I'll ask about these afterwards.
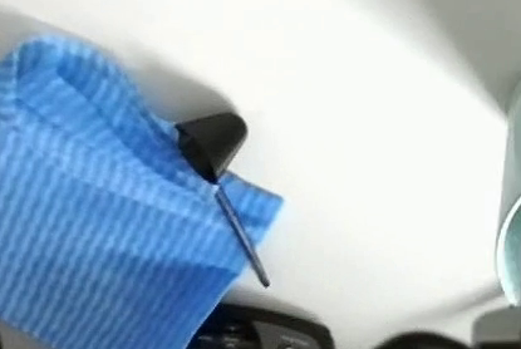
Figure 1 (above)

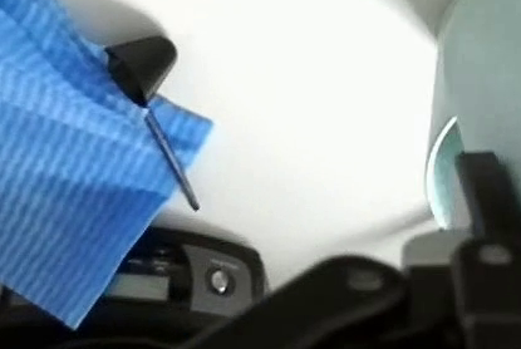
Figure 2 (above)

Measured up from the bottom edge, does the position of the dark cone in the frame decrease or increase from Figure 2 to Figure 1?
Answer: decrease
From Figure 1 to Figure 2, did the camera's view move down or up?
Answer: down
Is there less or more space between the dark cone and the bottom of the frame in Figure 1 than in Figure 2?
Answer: less
